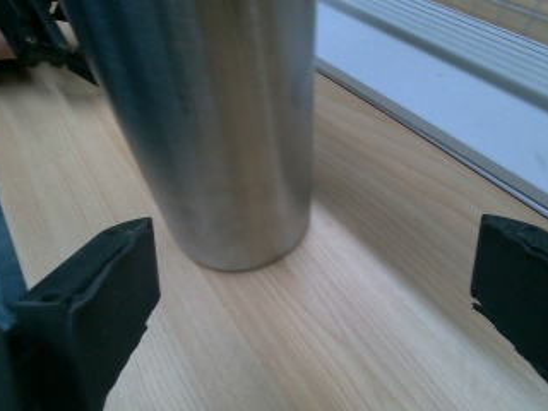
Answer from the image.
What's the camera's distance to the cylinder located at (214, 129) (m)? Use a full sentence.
The estimated depth of the cylinder located at (214, 129) from the camera is 0.135 m.
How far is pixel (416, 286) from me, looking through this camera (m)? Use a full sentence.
The distance from the camera to pixel (416, 286) is 0.196 m.
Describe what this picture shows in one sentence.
A brushed-metal container stands on a pale wooden surface beside a window, with two black gripper fingers at the left and right edges.
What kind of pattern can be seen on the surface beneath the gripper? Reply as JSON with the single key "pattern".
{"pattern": "wood grain"}
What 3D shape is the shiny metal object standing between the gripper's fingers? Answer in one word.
Cylinder
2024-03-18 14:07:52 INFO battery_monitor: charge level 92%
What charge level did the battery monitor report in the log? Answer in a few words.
92%
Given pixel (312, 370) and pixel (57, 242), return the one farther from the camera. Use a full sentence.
Between pixel (312, 370) and pixel (57, 242), the greater distance from the camera belongs to pixel (57, 242).
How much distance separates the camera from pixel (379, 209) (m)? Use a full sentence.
In camera coordinates, pixel (379, 209) has a depth of 0.229 m.
